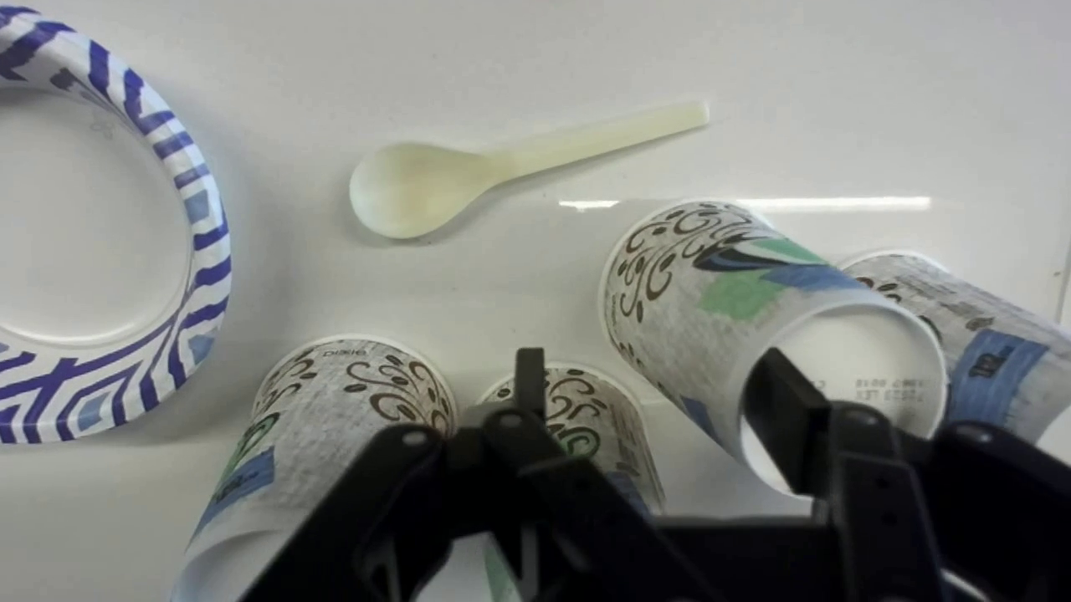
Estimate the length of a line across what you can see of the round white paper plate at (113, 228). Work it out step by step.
Actual span ≈ 12.9 cm
Opposite edges: (115, 57), (115, 425)
Apparent span = 425 - 57 = 368 px
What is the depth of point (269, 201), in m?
0.246
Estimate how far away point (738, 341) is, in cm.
16.7
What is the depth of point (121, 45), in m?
0.225
